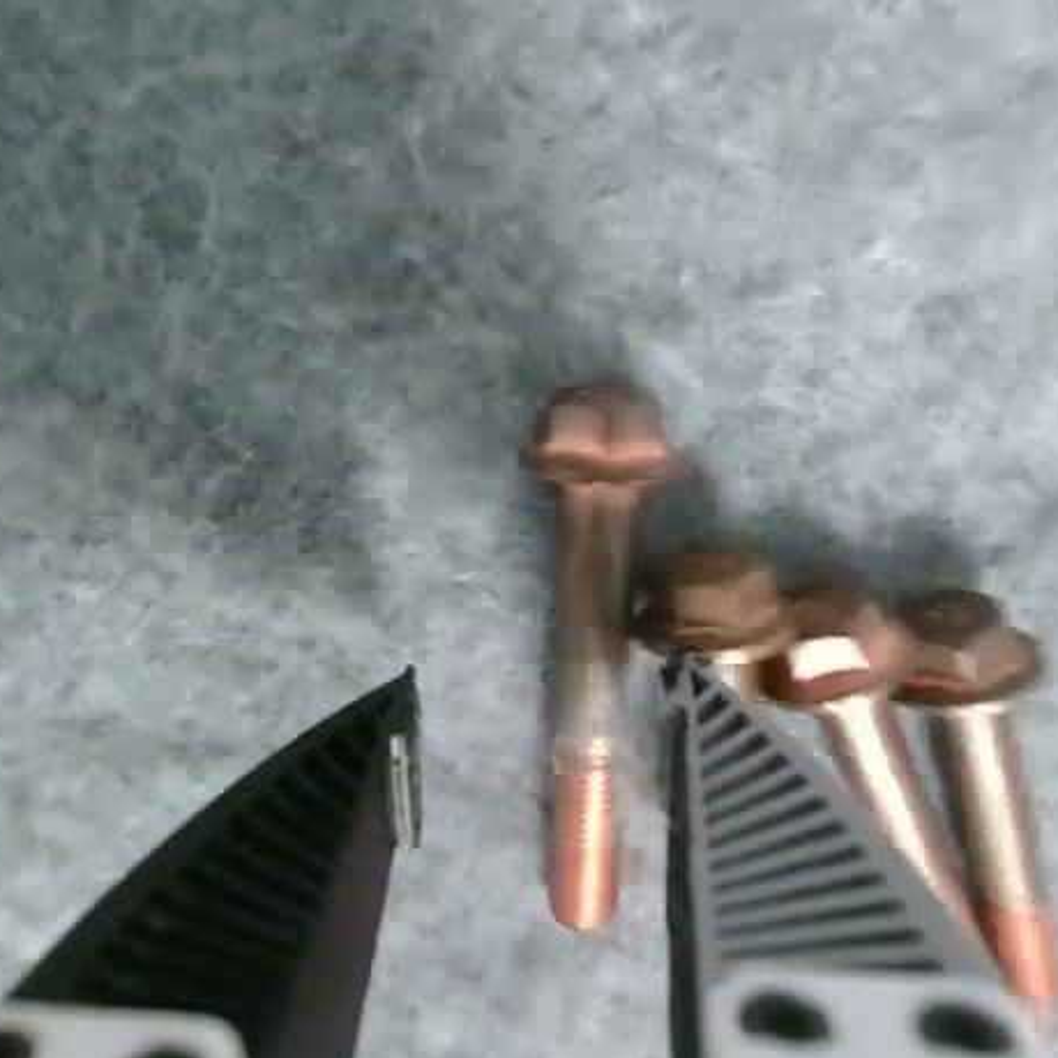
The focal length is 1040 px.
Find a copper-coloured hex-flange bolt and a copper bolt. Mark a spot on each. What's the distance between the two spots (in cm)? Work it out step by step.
Copper-coloured hex-flange bolt: pixel (980, 662), depth ~ 13.6 cm
Copper bolt: pixel (720, 609), depth ~ 13.2 cm
Gap across the image ~ 3.5 cm
Depth gap = 13.6 - 13.2 = 0.4 cm
Straight-line distance = sqrt(gap across the image**2 + depth gap**2) = sqrt(3.5**2 + 0.4**2) = 3.5 cm
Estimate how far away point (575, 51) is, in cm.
13.1
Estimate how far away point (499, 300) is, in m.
0.134
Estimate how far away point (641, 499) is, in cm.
13.5
